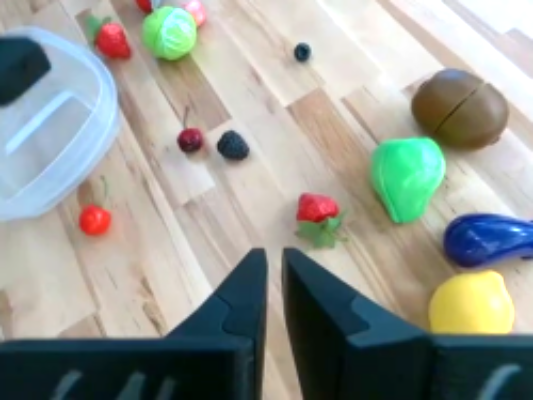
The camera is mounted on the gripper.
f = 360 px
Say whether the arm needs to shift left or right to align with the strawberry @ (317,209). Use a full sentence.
Horizontally, the strawberry @ (317,209) is offset from the gripper to the right.
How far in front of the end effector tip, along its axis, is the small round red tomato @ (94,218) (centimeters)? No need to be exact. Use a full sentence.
The fingertips would draw level with the small round red tomato @ (94,218) after a forward move of 18 cm.
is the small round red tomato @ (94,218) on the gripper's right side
nope
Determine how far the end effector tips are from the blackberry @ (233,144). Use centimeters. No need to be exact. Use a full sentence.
Measured from the fingertips, the blackberry @ (233,144) is 20 cm away.
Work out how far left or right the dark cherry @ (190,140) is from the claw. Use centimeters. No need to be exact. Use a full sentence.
Taken left-right from the claw, the dark cherry @ (190,140) is located 6 cm left.
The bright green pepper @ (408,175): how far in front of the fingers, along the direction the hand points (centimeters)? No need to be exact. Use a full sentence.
In the gripper's forward direction, the gap from the tips to the bright green pepper @ (408,175) measures 14 cm.
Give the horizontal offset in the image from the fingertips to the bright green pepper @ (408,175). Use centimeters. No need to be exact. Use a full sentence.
In the left-right direction, the bright green pepper @ (408,175) is displaced from the claw by 10 cm right.
